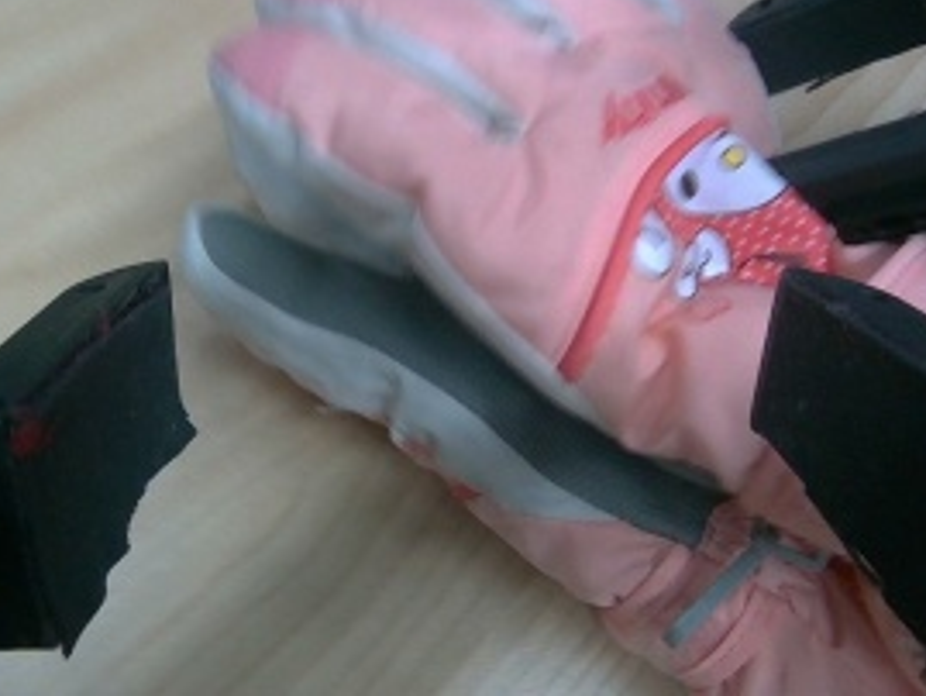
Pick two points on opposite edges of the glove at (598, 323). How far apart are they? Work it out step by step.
Real size: about 10.4 cm
Edges: (465, 500), (766, 102)
Size in the image = sqrt((766 - 465)^2 + (500 - 102)^2) = 499 px
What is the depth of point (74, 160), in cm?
21.1
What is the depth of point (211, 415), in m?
0.179
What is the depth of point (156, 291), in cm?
9.5
